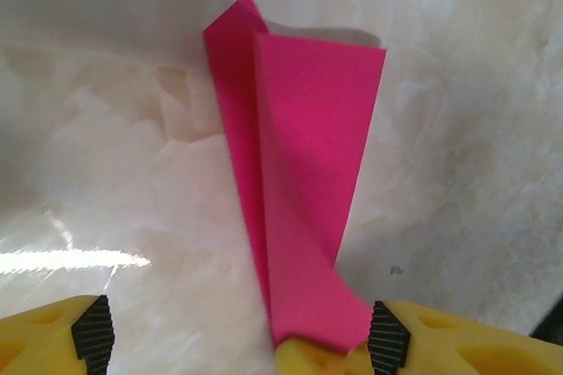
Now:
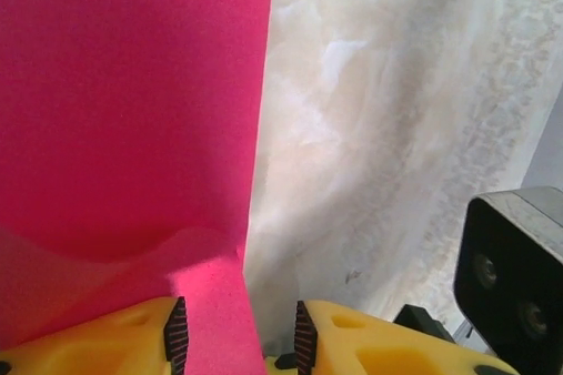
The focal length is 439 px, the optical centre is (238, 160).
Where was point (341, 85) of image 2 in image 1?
[407, 111]
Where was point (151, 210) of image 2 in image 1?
[296, 140]
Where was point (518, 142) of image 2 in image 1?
out of view
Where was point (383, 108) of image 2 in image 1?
[435, 138]
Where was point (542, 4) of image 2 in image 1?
out of view
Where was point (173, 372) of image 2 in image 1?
on the gripper
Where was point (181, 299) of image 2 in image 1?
on the gripper
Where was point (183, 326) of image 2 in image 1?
on the gripper
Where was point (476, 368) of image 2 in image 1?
on the gripper
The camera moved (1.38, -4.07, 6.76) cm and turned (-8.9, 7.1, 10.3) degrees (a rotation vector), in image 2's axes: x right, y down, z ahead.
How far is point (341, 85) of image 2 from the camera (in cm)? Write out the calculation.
Same point in image 1: (407, 111)
Lens distortion: small
With the camera's turn undone = (407, 111) rotated by (8.9, -7.1, -10.3) degrees = (335, 19)
Shift in y = 19 − 85 = -66 px
Pixels from centre = 19 − 160 = -141 px
Depth = (focal length × move down − pixels from centre × move ahead) ÷ shift = (439 × (-4.07) − (-141) × 6.76) ÷ (-66) = (-1786.73 − (-953.16)) ÷ (-66) = -833.57 ÷ (-66) = 12.6 cm
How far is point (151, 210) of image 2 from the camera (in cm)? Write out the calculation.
Same point in image 1: (296, 140)
Lens distortion: small
With the camera's turn undone = (296, 140) rotated by (8.9, -7.1, -10.3) degrees = (231, 66)
Shift in y = 66 − 210 = -144 px
Pixels from centre = 66 − 160 = -94 px
Depth = (focal length × move down − pixels from centre × move ahead) ÷ shift = (439 × (-4.07) − (-94) × 6.76) ÷ (-144) = (-1786.73 − (-635.44)) ÷ (-144) = -1151.29 ÷ (-144) = 8.0 cm
